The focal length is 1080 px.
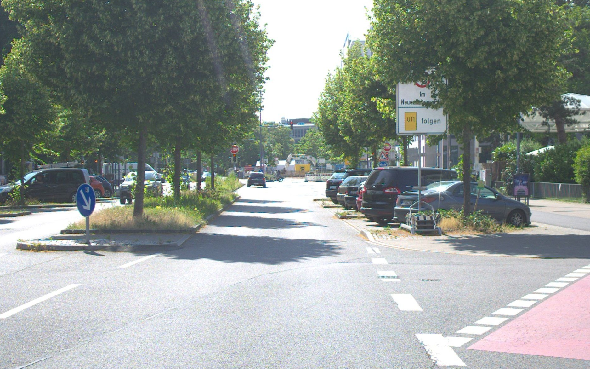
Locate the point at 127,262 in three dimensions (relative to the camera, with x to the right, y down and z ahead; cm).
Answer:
(-266, 123, 1707)

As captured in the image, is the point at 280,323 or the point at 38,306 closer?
the point at 280,323

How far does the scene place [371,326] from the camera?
10.5 meters

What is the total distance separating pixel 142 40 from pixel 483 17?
25.8 feet

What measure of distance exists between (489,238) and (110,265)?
10625mm

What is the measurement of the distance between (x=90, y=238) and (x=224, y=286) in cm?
769

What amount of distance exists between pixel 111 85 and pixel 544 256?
35.3ft

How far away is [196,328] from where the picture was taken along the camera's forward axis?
1020cm

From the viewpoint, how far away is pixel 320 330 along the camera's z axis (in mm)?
10074

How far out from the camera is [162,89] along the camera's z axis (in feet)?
80.8

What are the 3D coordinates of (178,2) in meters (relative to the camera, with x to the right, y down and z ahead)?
(-2.64, -4.10, 24.44)

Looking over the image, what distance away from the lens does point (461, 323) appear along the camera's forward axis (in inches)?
422

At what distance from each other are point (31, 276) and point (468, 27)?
13620mm

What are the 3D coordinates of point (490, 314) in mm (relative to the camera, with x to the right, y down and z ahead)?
(2066, 1358, 11411)

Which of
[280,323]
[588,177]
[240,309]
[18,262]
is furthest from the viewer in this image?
[588,177]

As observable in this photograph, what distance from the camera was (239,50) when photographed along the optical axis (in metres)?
25.1

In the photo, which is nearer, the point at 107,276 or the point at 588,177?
the point at 107,276

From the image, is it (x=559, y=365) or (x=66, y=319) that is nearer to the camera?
(x=559, y=365)

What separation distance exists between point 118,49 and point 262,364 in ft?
55.6

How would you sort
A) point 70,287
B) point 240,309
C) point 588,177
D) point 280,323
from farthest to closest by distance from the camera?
1. point 588,177
2. point 70,287
3. point 240,309
4. point 280,323

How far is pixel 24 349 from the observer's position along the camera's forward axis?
901 cm

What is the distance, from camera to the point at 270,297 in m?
12.6

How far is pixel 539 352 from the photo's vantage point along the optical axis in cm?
914
